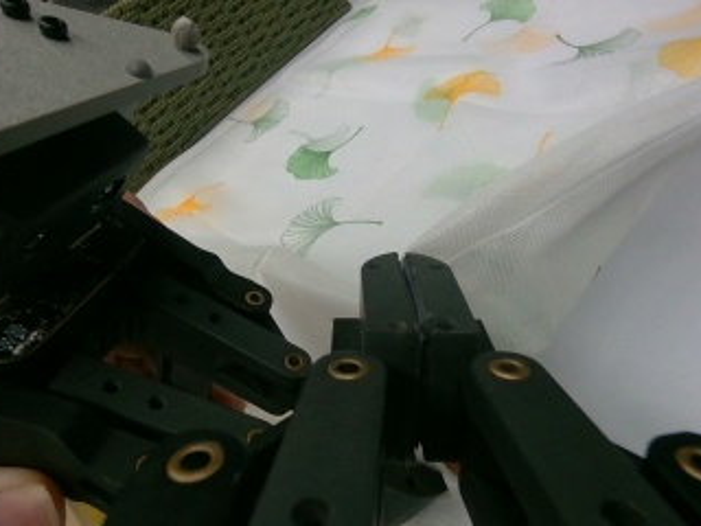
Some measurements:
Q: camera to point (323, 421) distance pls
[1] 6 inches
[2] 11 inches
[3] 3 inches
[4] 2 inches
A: [3]
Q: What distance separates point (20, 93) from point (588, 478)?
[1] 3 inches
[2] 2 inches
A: [1]
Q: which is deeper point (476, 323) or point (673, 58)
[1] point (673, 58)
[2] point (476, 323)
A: [1]
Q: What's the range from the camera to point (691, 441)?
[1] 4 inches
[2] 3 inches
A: [2]
